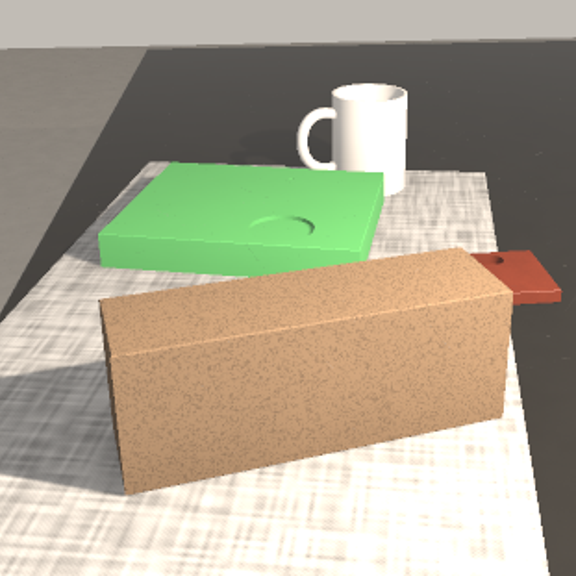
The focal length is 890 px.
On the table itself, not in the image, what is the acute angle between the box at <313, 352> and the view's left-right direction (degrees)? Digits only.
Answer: 16
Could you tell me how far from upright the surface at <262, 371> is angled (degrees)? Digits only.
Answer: 0
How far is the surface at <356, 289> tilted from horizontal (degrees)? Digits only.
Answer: 0
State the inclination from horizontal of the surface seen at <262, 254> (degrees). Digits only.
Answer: 88
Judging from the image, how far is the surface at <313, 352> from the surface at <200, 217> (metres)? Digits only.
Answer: 0.292
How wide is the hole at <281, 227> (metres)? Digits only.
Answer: 0.053
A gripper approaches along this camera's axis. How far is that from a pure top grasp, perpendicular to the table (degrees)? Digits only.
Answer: 63
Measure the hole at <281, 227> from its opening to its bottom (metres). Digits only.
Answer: 0.004
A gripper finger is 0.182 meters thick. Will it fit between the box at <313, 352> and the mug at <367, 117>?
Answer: yep
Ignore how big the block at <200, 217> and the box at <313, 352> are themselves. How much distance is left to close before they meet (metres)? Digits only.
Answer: 0.124
